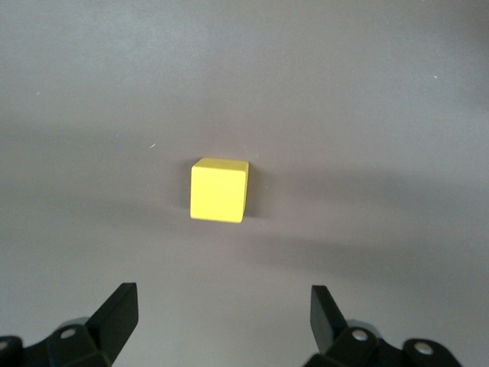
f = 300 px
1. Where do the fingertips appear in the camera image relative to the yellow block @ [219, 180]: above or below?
below
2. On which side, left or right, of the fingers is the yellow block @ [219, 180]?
left
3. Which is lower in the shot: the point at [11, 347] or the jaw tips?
the point at [11, 347]
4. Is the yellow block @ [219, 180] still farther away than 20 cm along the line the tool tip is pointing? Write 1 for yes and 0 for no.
0
